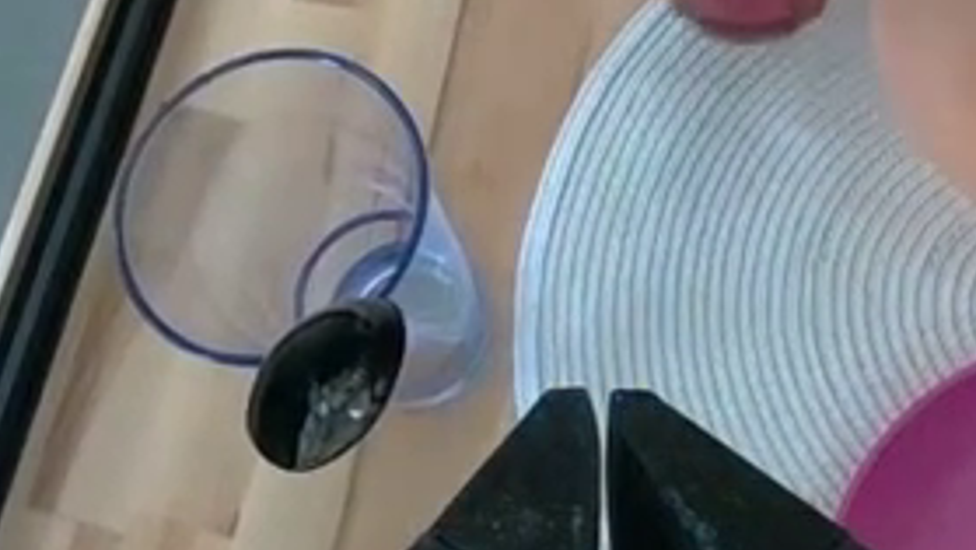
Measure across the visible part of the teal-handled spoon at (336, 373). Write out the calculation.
Actual span ~ 4.4 cm
Opposite edges: (261, 449), (399, 310)
Span in pixels = sqrt((399 - 261)**2 + (449 - 310)**2) = 196 px
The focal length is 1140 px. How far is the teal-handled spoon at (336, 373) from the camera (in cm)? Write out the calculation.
Distance from the camera = focal length * actual span / span in pixels = 1140 * 4.4 / 196 = 25.6 cm
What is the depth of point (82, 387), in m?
0.454
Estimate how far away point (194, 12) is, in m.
0.496
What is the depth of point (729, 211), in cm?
42.0
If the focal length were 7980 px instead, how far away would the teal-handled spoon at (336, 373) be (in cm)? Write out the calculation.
Distance from the camera = focal length * actual span / span in pixels = 7980 * 4.4 / 196 = 179.1 cm
